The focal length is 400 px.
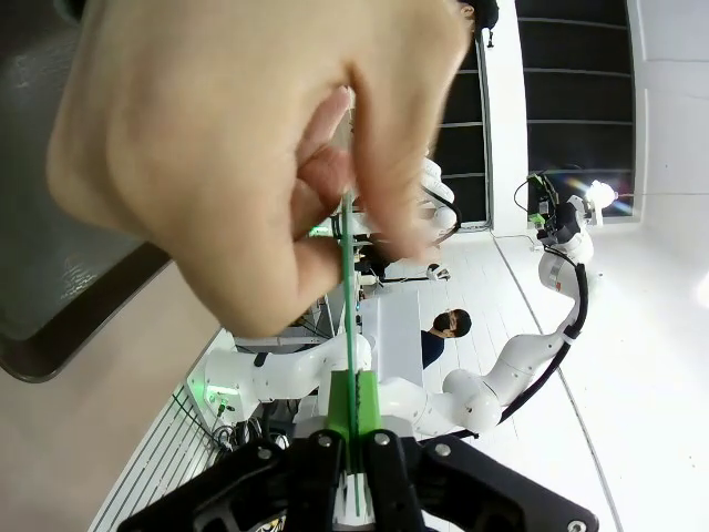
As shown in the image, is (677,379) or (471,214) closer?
(677,379)

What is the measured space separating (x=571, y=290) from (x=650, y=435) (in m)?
2.92

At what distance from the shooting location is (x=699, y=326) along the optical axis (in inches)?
130.16

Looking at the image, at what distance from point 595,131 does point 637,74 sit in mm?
1336

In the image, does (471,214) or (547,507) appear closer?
(547,507)

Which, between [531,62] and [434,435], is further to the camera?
[531,62]

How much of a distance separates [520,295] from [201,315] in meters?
4.65

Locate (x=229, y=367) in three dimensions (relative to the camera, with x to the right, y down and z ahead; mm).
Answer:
(-302, 234, 901)

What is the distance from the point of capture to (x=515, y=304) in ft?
15.03

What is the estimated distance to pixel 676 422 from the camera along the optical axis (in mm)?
2482

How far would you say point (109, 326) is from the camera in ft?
1.47

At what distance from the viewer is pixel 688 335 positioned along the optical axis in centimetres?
326.9

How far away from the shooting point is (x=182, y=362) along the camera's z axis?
0.61 metres

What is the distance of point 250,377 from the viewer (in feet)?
2.90

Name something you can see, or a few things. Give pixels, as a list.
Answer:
- PCB (348, 323)

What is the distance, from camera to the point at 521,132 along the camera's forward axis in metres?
5.62

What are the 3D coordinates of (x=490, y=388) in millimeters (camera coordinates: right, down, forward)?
(319, 284, 888)

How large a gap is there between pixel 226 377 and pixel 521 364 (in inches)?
27.89
